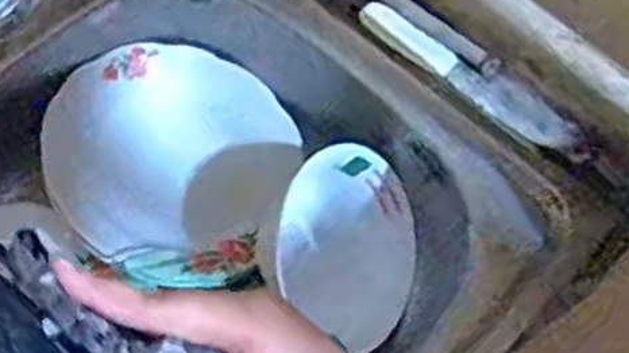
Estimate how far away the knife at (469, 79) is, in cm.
67.7
